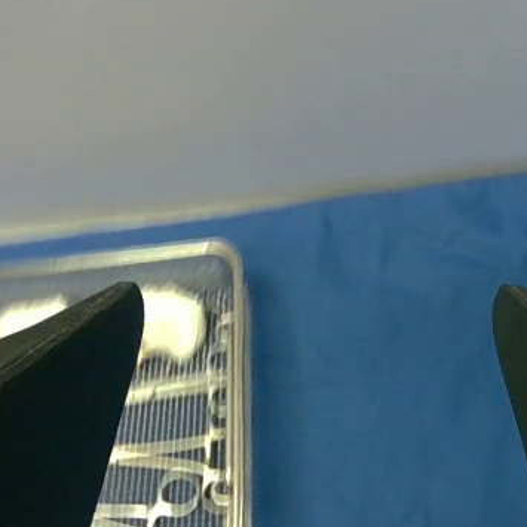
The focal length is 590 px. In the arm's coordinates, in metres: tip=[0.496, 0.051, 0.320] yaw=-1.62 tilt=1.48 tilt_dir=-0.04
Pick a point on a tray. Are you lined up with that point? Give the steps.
Tray: at (174, 508)
Going straight down, the gripper lands at: (369, 495)
Gap right in the image ~ -0.134 m
Gap up in the image ~ -0.009 m
Image right, in the arm's axes = (cos(yaw), sin(yaw)) = (cos(-1.62), sin(-1.62)) = (-0.049, -0.999)
Image up, in the arm's axes = (-sin(yaw), cos(yaw)) = (0.999, -0.049)
Move = gap right * image right + gap up * image up = -0.134 * (-0.049, -0.999) + (-0.009) * (0.999, -0.049) = (-0.002, 0.134) m
New position = tip + move = (0.496, 0.051) + (-0.002, 0.134) = (0.494, 0.185) m
Length of the move = sqrt((-0.002)**2 + 0.134**2) = 0.134 m
Lined up (within 0.02 m)? 0.134 >= 0.02, so no
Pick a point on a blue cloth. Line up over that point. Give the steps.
Blue cloth: at (391, 466)
Going straight down, the gripper lands at: (369, 495)
Gap right in the image ~ 0.017 m
Gap up in the image ~ 0.018 m
Image right, in the arm's axes = (cos(yaw), sin(yaw)) = (cos(-1.62), sin(-1.62)) = (-0.049, -0.999)
Image up, in the arm's axes = (-sin(yaw), cos(yaw)) = (0.999, -0.049)
Move = gap right * image right + gap up * image up = 0.017 * (-0.049, -0.999) + 0.018 * (0.999, -0.049) = (0.017, -0.018) m
New position = tip + move = (0.496, 0.051) + (0.017, -0.018) = (0.513, 0.033) m
Length of the move = sqrt(0.017**2 + (-0.018)**2) = 0.025 m
Already lined up (within 0.02 m)? 0.025 >= 0.02, so no
